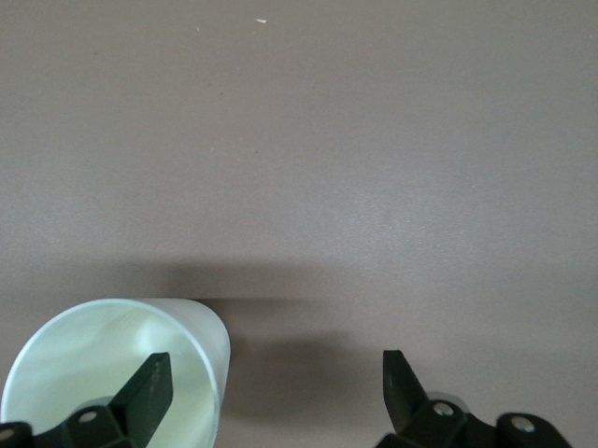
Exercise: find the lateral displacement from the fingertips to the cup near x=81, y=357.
Just about 8.8 cm to the left.

